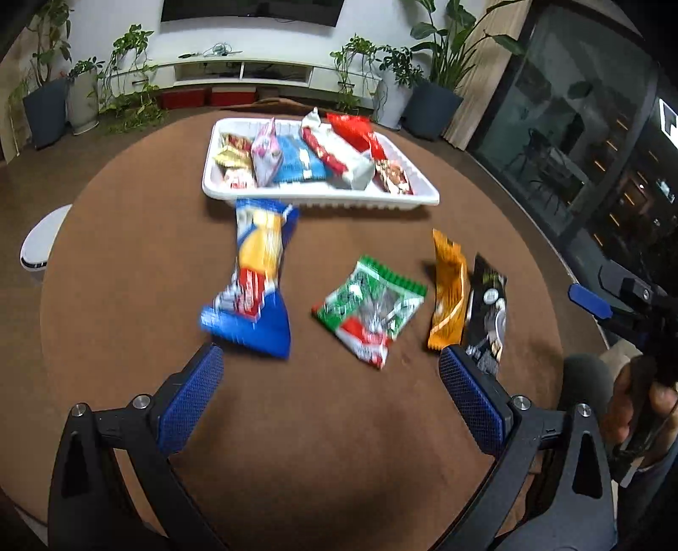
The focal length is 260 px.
[INFO] the point at (438, 222) vs the white tray at (237, 193) closest: The white tray at (237, 193).
[INFO] estimated 3D distance, the brown table at (127, 237) to the orange packet at (447, 290): 0.334m.
[INFO] the brown table at (127, 237) camera distance: 0.210m.
[INFO] the black packet at (487, 315) distance to camera: 0.214m.
[INFO] proximity winner the point at (340, 396) vs the orange packet at (447, 290): The point at (340, 396).
[INFO] depth of the point at (387, 365): 0.206m.
[INFO] farther object (the low TV cabinet at (254, 72) | the point at (490, 209)): The low TV cabinet at (254, 72).
